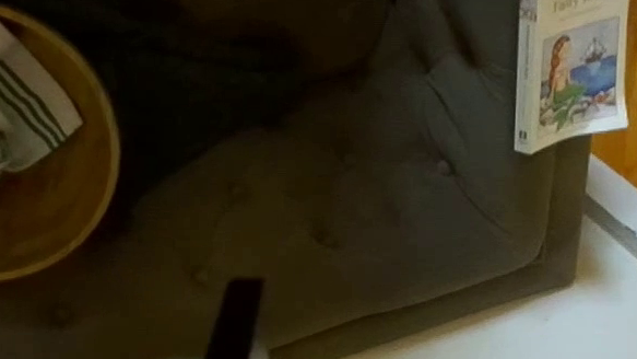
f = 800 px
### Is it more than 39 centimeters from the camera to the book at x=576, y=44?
Yes.

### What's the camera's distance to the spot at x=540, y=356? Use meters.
1.009 meters.

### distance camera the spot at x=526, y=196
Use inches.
37.9 inches.

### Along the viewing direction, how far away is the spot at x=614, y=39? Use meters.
0.852 meters.

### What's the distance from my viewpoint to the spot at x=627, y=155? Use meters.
2.269 meters.

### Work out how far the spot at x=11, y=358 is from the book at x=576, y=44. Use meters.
0.702 meters.

